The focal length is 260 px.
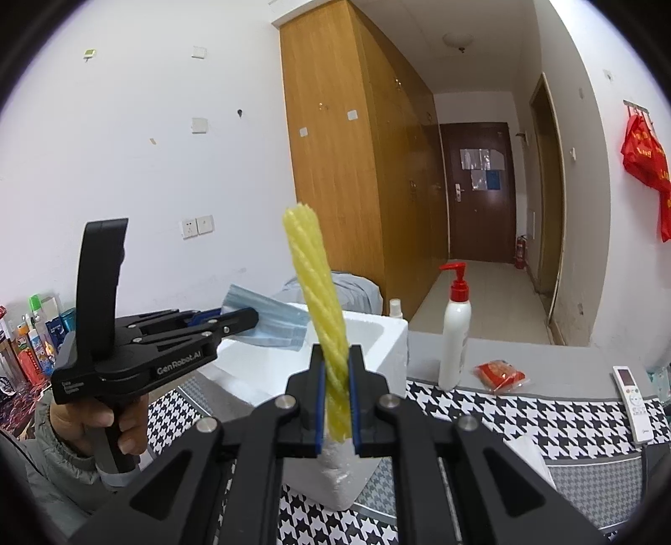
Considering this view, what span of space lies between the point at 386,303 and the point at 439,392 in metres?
1.23

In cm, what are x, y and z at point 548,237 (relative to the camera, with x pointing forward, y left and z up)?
(187.5, -212.0, 47.8)

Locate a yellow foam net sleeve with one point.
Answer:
[321,302]

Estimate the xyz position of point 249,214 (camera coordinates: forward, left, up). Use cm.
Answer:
(134.7, 48.5, 39.8)

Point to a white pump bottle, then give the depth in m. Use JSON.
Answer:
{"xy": [455, 336], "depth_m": 0.327}

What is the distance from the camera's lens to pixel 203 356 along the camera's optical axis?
15.0 cm

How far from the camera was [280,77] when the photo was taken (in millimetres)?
1324

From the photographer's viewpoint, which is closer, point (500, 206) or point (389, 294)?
point (389, 294)

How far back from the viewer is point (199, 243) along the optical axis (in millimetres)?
1114

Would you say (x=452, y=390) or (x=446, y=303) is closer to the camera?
(x=452, y=390)

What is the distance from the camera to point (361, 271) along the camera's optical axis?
5.222ft

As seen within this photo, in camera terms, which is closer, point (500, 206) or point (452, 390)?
point (452, 390)

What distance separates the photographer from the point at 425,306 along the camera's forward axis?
2.31 meters

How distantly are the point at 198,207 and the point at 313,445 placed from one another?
1.28m

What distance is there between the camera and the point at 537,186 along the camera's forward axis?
201.1 centimetres

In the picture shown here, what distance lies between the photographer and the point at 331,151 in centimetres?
139.6

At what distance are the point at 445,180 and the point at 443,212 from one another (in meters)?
0.54

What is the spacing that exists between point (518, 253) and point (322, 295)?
12.231ft

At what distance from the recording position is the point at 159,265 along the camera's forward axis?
950 millimetres
